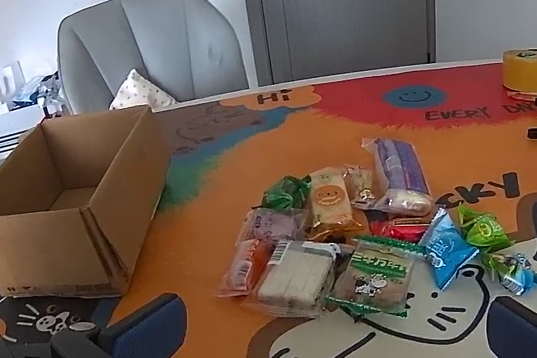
in this photo, which way does the green pouch near <284, 192> have to slide to end up at the green candy: right or left?
a: right
b: left
a

Considering the gripper fingers open to 40 millimetres, is the white wafer pack near <294, 276> too wide to fit between them?
a: Yes
b: No
a

How must the orange-faced pack near <330, 200> translate in the camera frame (left/right, up/down, forward/back) to arrive where the blue pouch near <446, 248> is?
a: 93 millimetres to the right, 37 millimetres down and 77 millimetres back
b: 93 millimetres to the left, 37 millimetres up and 77 millimetres back
c: 93 millimetres to the right, 37 millimetres up and 77 millimetres back
d: 93 millimetres to the left, 37 millimetres down and 77 millimetres back
a

